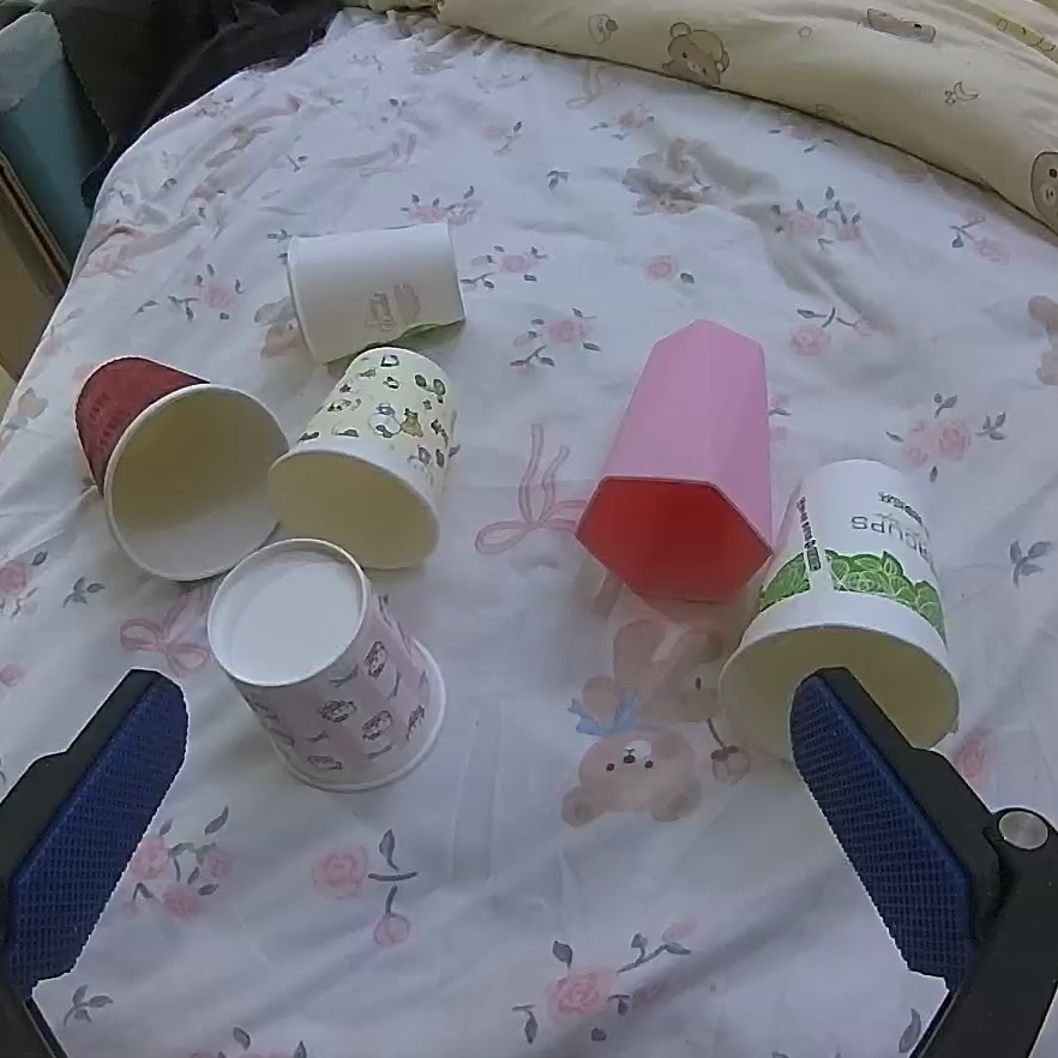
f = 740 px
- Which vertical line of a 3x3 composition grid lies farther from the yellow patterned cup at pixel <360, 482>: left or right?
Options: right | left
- right
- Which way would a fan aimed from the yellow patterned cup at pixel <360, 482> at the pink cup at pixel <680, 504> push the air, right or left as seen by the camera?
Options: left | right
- right
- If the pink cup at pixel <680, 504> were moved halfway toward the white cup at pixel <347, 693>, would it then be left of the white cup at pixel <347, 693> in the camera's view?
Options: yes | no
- no
